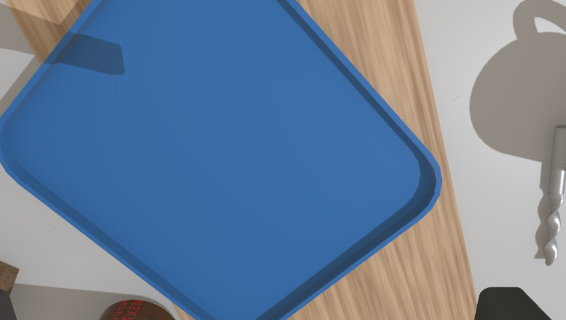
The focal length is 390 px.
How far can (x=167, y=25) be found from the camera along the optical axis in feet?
0.749

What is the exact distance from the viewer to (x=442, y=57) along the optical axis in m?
0.236

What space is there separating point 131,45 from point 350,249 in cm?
20.0

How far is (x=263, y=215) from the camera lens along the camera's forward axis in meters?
0.273

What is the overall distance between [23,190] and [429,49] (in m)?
0.290

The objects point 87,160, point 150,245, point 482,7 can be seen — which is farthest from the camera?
point 150,245

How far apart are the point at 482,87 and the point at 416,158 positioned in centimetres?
5.9

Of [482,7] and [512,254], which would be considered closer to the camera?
[482,7]

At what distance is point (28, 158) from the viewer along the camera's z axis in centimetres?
26.0

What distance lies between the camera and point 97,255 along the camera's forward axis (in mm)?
292

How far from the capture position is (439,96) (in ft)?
0.801

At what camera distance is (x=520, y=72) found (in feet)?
0.781

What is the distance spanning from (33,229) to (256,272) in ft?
0.551

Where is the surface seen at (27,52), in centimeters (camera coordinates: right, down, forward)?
(-15.9, -6.7, 24.0)

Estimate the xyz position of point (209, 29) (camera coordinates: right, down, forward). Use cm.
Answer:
(-4.3, -7.8, 22.9)

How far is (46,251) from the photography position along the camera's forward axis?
0.957 ft

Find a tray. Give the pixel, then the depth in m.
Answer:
(217,152), 0.256 m

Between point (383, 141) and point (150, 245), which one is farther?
point (150, 245)
